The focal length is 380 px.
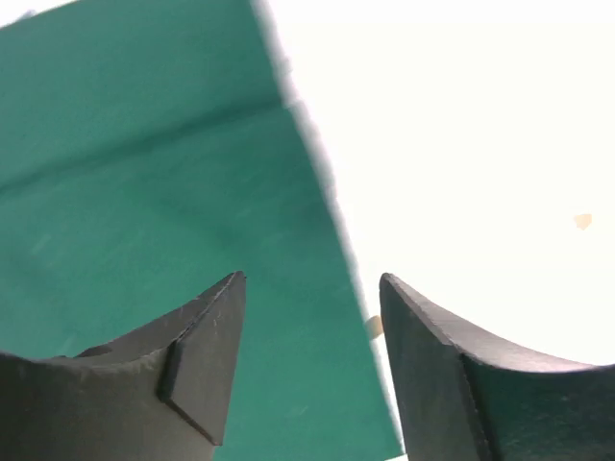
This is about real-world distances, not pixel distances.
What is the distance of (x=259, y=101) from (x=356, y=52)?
0.156 feet

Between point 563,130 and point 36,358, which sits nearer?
point 563,130

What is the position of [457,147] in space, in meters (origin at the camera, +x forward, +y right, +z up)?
(0.188, 0.071, 0.044)

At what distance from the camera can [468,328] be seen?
90 millimetres

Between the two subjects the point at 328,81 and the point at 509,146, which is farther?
the point at 509,146

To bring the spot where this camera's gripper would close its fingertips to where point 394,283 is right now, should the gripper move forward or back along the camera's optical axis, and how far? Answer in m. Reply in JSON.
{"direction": "back", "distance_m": 0.021}

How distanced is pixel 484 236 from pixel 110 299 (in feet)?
0.69

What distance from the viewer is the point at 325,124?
176 mm

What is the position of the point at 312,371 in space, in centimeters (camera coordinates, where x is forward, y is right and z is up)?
(24.5, -0.2, -8.7)

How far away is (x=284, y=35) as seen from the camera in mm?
158

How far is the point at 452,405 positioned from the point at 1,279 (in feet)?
0.74

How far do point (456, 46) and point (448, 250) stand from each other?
10.5 cm

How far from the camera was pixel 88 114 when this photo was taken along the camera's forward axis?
0.534ft

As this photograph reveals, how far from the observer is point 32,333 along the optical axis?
0.21 meters

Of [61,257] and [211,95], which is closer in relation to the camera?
[211,95]

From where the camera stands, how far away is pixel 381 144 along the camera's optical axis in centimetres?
18.3

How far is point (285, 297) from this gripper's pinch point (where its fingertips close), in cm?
7.1

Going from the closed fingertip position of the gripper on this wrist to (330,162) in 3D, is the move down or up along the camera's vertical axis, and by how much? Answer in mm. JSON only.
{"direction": "up", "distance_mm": 54}

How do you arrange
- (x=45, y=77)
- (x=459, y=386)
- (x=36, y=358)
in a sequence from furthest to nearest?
(x=36, y=358)
(x=45, y=77)
(x=459, y=386)

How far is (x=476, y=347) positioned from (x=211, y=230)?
0.15 metres

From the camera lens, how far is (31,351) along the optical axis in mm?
215

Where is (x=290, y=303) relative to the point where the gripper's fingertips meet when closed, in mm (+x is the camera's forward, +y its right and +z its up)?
(69, -13, -21)

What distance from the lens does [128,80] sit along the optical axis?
0.521 ft

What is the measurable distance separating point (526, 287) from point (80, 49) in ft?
0.86

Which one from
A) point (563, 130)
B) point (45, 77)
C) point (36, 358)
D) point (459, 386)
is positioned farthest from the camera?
point (36, 358)

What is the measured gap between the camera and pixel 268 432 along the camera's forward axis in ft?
0.88

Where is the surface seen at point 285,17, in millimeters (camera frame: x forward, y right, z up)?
(155, -12, 90)
